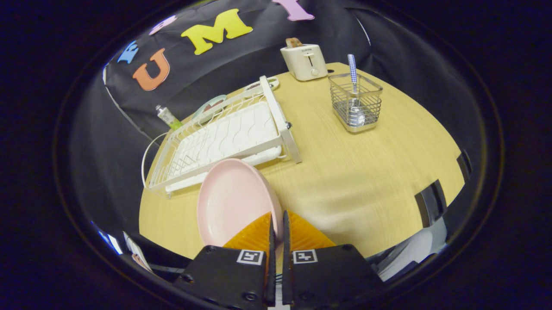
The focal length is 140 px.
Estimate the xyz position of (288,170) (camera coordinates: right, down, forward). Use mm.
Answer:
(15, 22, 232)

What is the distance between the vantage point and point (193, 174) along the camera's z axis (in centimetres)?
23.0

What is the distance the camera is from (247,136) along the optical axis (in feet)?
1.035

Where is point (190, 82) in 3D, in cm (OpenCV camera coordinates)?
(-50.7, -49.9, 53.8)

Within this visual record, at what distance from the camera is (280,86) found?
47.3cm

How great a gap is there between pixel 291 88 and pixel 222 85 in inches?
17.18

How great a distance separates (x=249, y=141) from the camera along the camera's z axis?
302 mm

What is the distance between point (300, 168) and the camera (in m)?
0.226

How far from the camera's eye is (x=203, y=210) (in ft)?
0.706

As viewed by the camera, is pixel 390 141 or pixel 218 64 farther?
pixel 218 64

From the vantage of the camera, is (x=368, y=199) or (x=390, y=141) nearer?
(x=368, y=199)

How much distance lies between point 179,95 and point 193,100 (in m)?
0.119

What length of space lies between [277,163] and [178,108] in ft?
2.808

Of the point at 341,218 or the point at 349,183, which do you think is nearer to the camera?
the point at 341,218

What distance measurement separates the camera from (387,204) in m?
0.139

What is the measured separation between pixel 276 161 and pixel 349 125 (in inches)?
6.23

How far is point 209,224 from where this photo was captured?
20.2cm

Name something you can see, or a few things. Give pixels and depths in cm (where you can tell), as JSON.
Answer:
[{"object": "basket", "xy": [356, 103]}, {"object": "rack", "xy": [224, 137], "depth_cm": 35.0}, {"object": "table", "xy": [358, 172], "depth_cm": 18.7}, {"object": "plate", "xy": [233, 197]}]
